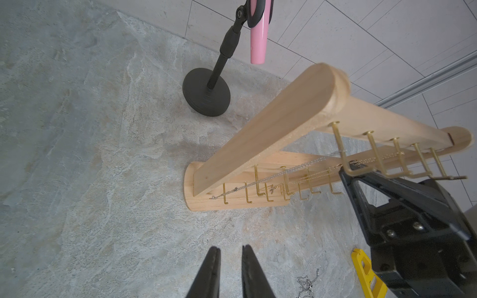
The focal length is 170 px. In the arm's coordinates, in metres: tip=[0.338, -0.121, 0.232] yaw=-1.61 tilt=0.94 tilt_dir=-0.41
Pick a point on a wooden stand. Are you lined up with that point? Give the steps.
Wooden stand: pixel (315, 103)
Spot straight below the gripper: (173, 236)
Gap right in the picture: about 0.021 m
Gap up in the picture: about 0.064 m
Picture right, in the arm's axes = (cos(yaw), sin(yaw)) = (cos(-1.61), sin(-1.61)) = (-0.039, -0.999)
Picture up, in the arm's axes = (-sin(yaw), cos(yaw)) = (0.999, -0.039)
Move = gap right * picture right + gap up * picture up = 0.021 * (-0.039, -0.999) + 0.064 * (0.999, -0.039) = (0.063, -0.023) m
New position = tip + move = (0.338, -0.121) + (0.063, -0.023) = (0.401, -0.144) m
Distance to move = sqrt(0.063^2 + (-0.023)^2) = 0.067 m
Lined up (within 0.02 m)? 0.067 >= 0.02, so no
